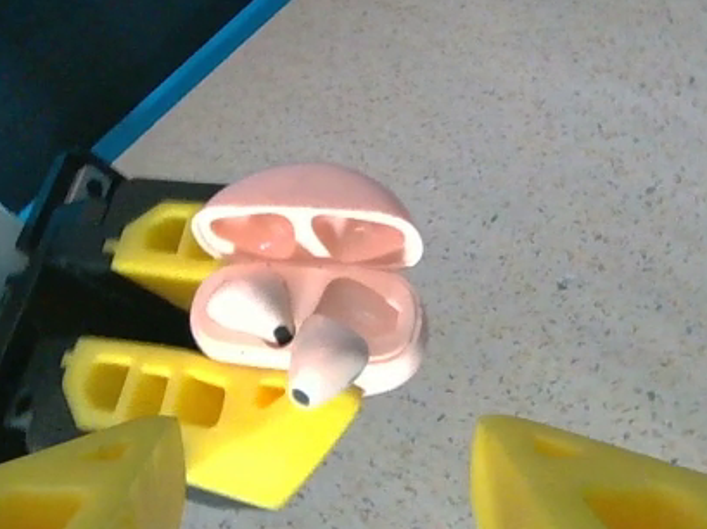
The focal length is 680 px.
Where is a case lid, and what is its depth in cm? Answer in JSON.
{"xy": [296, 211], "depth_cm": 13.2}
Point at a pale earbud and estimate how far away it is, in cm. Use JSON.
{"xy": [331, 355], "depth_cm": 12.3}
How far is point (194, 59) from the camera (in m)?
0.770
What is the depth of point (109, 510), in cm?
6.6
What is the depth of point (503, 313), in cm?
35.7
